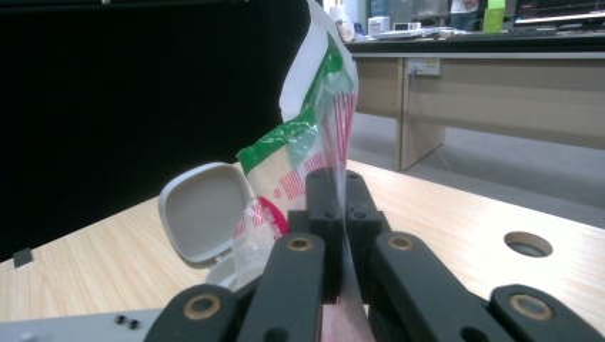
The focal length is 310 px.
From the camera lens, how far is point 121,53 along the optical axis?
0.796 m

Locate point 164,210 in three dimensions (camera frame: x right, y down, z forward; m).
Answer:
(-0.101, 0.029, 0.227)

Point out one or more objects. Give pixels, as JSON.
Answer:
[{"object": "clear film", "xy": [341, 207]}]

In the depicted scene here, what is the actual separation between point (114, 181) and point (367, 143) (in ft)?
6.030

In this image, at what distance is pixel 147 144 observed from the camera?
87.3 cm

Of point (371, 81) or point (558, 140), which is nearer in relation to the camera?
point (558, 140)

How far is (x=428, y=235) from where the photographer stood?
41.4cm

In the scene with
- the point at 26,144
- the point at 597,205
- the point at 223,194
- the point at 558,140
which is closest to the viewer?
the point at 223,194

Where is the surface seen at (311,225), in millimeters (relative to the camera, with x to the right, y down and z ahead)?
(3, 14, 81)

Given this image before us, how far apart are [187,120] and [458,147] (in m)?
1.889

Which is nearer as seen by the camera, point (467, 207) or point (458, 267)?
point (458, 267)

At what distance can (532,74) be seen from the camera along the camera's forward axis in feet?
4.201

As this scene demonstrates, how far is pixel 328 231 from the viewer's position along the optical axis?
0.263ft

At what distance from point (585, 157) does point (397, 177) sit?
2013 millimetres

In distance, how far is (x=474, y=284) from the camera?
0.336 m

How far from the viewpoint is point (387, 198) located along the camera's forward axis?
50.7 cm

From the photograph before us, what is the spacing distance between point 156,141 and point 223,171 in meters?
0.731

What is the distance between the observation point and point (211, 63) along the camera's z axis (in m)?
0.974
